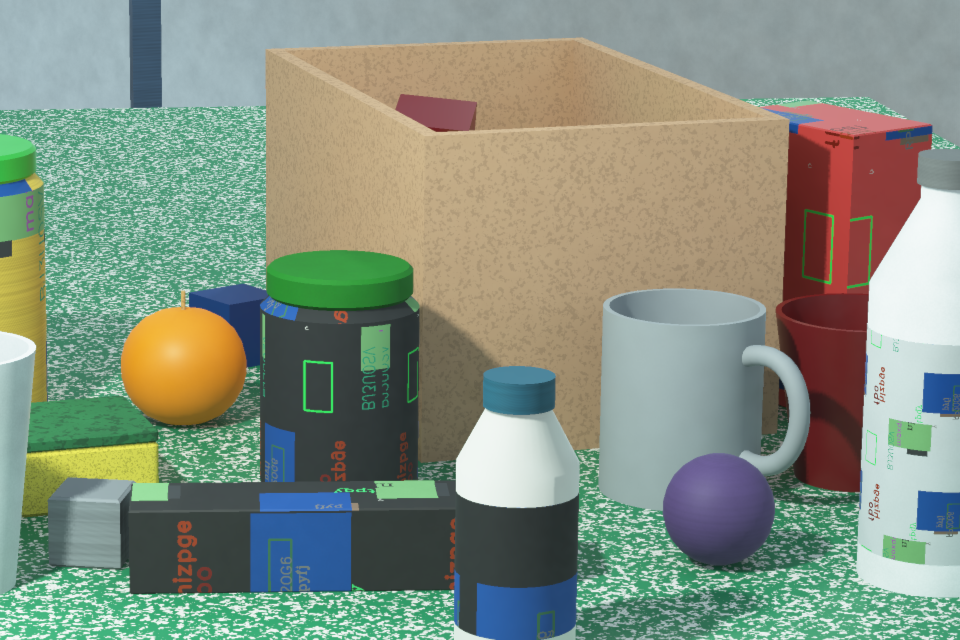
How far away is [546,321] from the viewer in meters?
1.580

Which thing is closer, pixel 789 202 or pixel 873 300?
pixel 873 300

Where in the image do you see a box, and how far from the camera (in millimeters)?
(291,536), 1365 millimeters

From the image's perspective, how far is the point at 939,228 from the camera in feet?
4.447

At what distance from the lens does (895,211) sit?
5.425 feet

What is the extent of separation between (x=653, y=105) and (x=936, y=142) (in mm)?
803

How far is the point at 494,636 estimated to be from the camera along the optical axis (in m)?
1.269

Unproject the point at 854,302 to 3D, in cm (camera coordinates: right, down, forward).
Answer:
(19.3, -0.9, 158.2)

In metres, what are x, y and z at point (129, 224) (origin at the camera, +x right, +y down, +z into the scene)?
(-0.244, -0.067, 2.141)

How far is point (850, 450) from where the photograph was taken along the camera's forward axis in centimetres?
152.7

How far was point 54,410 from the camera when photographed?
1518 mm

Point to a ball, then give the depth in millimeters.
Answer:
(718, 509), 1390 millimeters

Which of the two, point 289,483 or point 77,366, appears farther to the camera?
point 77,366

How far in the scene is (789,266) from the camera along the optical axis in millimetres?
1673

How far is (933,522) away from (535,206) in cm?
30.0

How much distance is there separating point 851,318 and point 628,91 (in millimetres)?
263

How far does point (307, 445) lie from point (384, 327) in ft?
0.223

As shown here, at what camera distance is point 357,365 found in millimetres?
1457

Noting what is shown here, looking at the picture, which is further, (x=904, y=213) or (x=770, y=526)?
(x=904, y=213)
